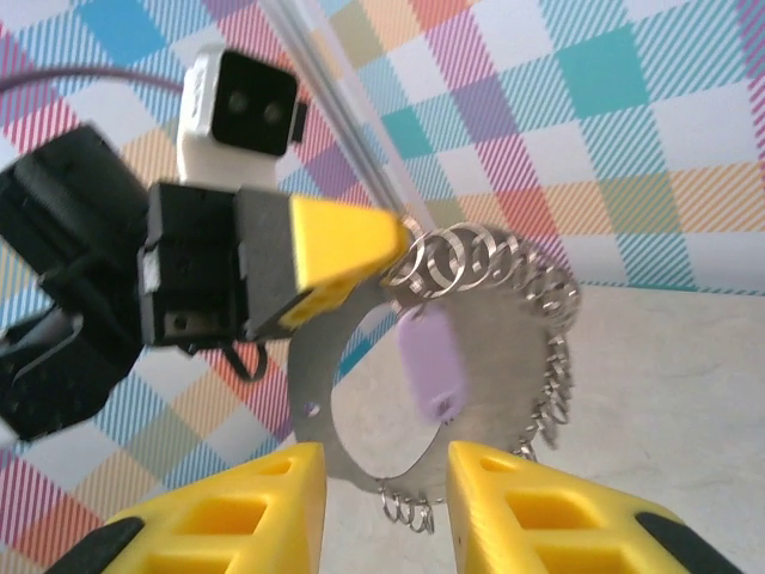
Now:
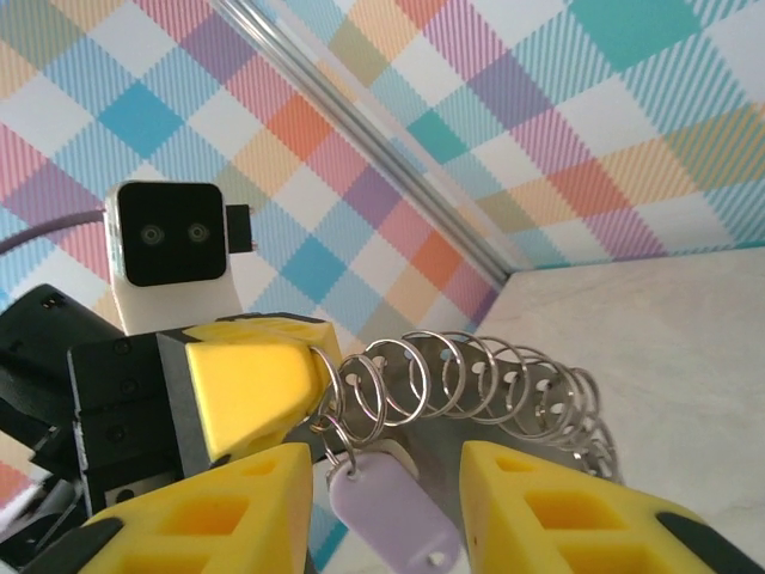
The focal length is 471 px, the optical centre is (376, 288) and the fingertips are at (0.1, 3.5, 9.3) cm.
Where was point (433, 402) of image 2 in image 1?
[494, 273]
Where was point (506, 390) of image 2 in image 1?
[530, 283]
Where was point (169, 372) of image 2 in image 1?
[253, 219]
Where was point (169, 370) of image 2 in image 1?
[253, 217]
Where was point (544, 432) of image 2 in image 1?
[546, 317]
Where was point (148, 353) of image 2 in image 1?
[219, 204]
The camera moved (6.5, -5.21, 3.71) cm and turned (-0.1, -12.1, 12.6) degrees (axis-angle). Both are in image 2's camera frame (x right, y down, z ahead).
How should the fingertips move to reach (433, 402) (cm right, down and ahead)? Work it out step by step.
In image 1: (494, 273)
Lens distortion: small
Without the rotation = (494, 273) rotated by (0.1, 12.1, -12.6) degrees = (600, 232)
Disparity in y = 232 − 402 = -170 px
Pixels from centre = 232 − 288 = -56 px
Depth = (focal length × move down − pixels from centre × move ahead) / disparity = (471 × (-5.21) − (-56) × 3.71) / (-170) = (-2453.91 − (-207.76)) / (-170) = -2246.15 / (-170) = 13.2 cm
Right of the camera = (x − centre x) × depth / focal length = (433 − 376) × 13.2 / 471 = 1.6 cm
Down from the camera = (y − centre y) × depth / focal length = (402 − 288) × 13.2 / 471 = 3.2 cm
From the fingertips = (right, down, depth) − fingertips = (1.6, 3.2, 13.2) − (0.1, 3.5, 9.3) = (1.5, -0.3, 3.9) cm
If I closed now, would that point be between the fingertips? no
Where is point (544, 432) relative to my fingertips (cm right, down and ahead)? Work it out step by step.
In image 1: (546, 317)
Lens distortion: small
Without the rotation = (546, 317) rotated by (0.1, 12.1, -12.6) degrees = (671, 266)
Disparity in y = 266 − 432 = -166 px
Pixels from centre = 266 − 288 = -22 px
Depth = (focal length × move down − pixels from centre × move ahead) / disparity = (471 × (-5.21) − (-22) × 3.71) / (-166) = (-2453.91 − (-81.62)) / (-166) = -2372.29 / (-166) = 14.3 cm
Right of the camera = (x − centre x) × depth / focal length = (544 − 376) × 14.3 / 471 = 5.1 cm
Down from the camera = (y − centre y) × depth / focal length = (432 − 288) × 14.3 / 471 = 4.4 cm
From the fingertips = (right, down, depth) − fingertips = (5.1, 4.4, 14.3) − (0.1, 3.5, 9.3) = (5.0, 0.9, 5.0) cm
If I closed now, would that point be between the fingertips? no
